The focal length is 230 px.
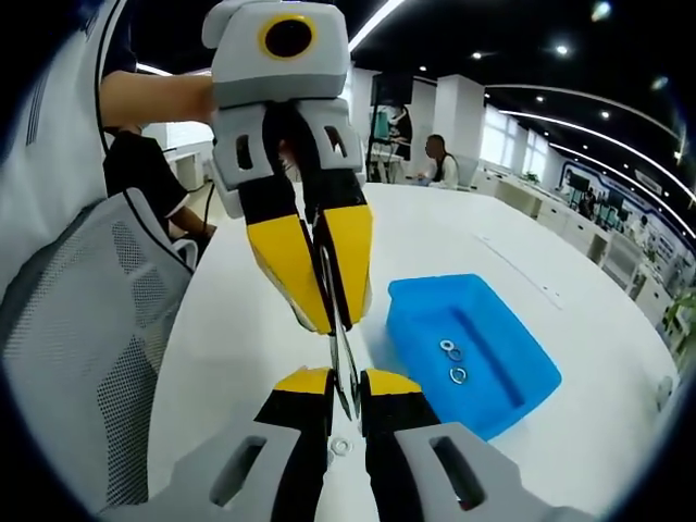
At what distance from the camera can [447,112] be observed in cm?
324.4

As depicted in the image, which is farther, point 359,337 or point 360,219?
point 359,337

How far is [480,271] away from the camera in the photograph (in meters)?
0.362

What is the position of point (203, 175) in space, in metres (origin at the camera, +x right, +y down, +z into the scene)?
(-2.686, -1.664, 3.381)

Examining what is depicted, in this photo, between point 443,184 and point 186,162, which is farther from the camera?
point 186,162

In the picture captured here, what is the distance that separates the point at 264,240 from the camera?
0.080 meters

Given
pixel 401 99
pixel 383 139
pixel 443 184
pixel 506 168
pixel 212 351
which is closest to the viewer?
pixel 212 351

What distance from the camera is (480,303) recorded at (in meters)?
0.239

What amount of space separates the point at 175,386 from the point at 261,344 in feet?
0.332

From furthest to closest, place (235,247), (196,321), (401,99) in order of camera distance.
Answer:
(401,99), (235,247), (196,321)

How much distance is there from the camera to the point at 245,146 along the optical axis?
3.68 inches

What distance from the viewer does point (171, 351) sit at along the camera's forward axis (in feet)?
0.564

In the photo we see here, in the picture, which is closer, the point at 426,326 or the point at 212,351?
the point at 212,351

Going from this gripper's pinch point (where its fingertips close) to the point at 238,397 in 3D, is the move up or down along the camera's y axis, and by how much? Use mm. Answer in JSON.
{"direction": "down", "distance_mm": 48}

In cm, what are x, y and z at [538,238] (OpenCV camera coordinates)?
(63.7, -9.2, 58.0)

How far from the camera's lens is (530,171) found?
169.40 inches

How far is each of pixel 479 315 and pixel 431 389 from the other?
0.134 metres

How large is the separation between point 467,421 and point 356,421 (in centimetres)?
9.7

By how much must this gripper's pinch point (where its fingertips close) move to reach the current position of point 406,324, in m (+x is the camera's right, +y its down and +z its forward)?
(0.045, -0.011, 0.065)

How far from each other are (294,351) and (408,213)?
47.1cm

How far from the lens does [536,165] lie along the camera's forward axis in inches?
163.65

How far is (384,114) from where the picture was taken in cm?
164.4

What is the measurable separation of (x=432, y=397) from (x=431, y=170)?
7.791 ft

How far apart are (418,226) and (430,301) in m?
0.288

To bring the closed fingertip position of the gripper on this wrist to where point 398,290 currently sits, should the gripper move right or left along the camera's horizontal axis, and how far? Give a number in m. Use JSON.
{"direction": "right", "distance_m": 0.044}

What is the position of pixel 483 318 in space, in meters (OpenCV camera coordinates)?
(0.155, 0.061, 0.231)

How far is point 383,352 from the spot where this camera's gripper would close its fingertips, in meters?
0.096
